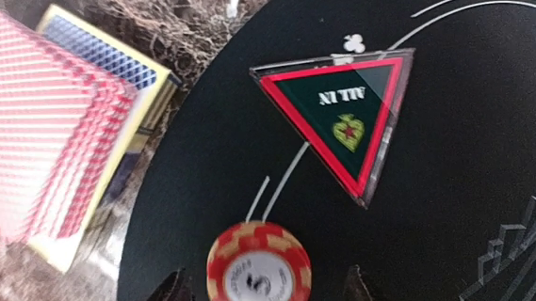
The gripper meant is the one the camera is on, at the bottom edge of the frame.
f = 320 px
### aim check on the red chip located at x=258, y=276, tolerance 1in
yes

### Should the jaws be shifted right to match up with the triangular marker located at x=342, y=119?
yes

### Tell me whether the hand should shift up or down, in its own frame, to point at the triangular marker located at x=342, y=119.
up

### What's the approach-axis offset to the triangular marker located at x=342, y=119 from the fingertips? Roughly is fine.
approximately 5cm

